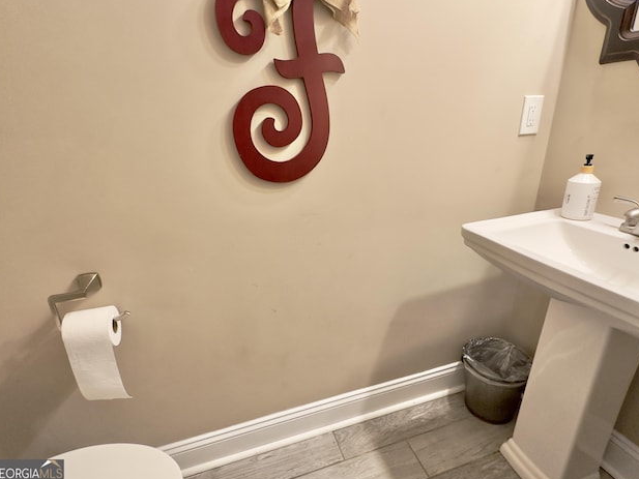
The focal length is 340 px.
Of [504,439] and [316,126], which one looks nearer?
[316,126]

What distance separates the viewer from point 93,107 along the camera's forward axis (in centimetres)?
77

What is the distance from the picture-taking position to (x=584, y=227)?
1.00 metres

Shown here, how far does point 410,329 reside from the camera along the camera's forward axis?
131 centimetres

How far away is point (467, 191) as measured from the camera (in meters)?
1.19

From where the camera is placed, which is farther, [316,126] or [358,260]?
[358,260]

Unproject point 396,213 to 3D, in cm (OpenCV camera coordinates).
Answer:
(25, -9, 113)

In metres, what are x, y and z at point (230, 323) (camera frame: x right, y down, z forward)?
(-0.27, 0.26, 1.06)

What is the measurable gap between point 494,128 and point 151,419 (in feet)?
4.75

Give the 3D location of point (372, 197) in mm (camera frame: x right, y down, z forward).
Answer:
(166, -133, 1078)

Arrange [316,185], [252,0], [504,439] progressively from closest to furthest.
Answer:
[252,0]
[316,185]
[504,439]

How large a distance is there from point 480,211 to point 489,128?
286 mm

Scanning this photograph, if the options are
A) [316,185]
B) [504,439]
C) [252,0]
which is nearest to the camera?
[252,0]

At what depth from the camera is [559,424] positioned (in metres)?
1.03

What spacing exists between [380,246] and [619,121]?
79 centimetres

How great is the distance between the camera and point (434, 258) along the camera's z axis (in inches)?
48.8

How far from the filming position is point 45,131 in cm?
76

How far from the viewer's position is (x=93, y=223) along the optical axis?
851mm

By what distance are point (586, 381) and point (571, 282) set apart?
16.2 inches

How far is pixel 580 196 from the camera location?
3.35 ft

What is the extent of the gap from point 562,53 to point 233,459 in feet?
5.85

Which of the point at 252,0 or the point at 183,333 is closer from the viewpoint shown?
the point at 252,0

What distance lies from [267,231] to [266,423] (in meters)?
0.71
